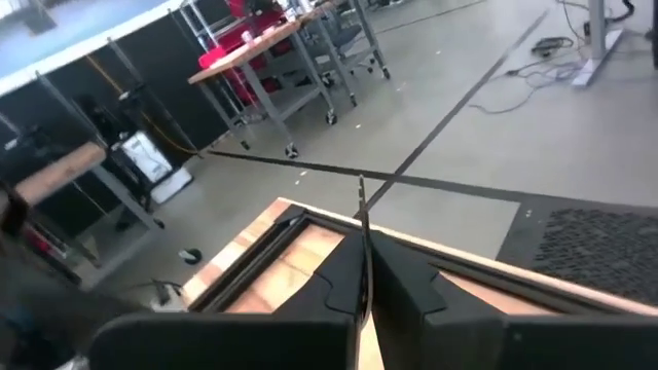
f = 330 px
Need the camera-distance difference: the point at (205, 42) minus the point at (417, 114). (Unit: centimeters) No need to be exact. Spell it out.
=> one hundred seventy-three centimetres
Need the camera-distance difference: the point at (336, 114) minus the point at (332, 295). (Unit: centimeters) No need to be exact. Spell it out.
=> three hundred forty-eight centimetres
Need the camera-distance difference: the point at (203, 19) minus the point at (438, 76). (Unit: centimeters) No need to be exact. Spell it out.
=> one hundred twenty-six centimetres
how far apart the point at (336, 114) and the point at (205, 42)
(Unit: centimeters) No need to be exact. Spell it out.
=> two hundred twenty-nine centimetres
